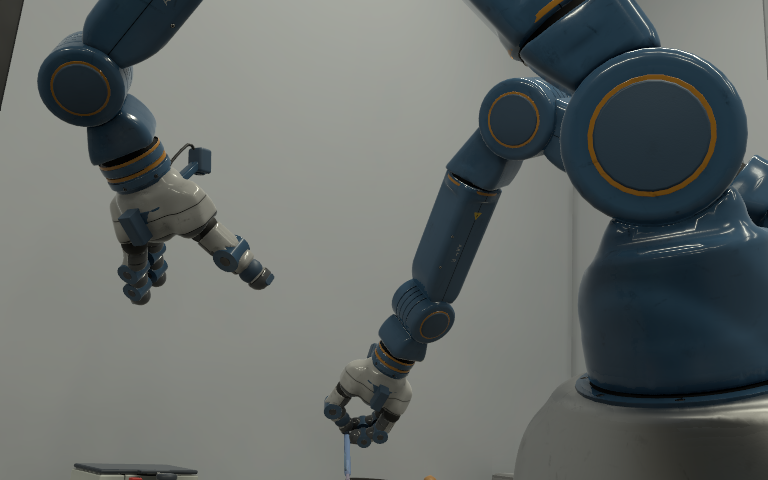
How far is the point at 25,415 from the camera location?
1.196 meters

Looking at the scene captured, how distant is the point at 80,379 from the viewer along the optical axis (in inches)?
49.79

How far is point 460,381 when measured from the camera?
1960 millimetres

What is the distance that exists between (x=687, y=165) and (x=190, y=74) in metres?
1.237

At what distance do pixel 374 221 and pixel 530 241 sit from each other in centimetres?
67.0

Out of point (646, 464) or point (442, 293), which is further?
point (442, 293)

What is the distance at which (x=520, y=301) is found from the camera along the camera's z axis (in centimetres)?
219.8

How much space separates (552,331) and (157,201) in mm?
1819

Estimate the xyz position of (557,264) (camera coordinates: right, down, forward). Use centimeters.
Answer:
(56.2, 7.9, 236.6)

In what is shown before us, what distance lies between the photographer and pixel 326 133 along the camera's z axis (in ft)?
5.698

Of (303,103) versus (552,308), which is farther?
(552,308)

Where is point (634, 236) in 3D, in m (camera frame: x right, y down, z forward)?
(0.160, -0.002, 0.466)

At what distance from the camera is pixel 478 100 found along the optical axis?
2.179 metres

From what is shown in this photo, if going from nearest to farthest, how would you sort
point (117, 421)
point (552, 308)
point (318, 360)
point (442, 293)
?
point (442, 293) → point (117, 421) → point (318, 360) → point (552, 308)

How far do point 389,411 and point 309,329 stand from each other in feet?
1.973

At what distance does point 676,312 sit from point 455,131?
66.06 inches

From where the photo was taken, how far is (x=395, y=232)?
185.8 centimetres

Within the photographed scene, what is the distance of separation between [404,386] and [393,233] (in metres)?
0.830

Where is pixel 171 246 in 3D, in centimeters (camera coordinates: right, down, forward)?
(-41.3, 1.3, 141.7)

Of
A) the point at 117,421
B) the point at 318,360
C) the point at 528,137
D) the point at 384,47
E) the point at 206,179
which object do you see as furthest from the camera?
the point at 384,47

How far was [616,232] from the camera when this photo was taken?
471 millimetres

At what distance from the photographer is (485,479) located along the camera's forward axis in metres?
1.981

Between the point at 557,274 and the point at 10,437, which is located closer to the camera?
the point at 10,437
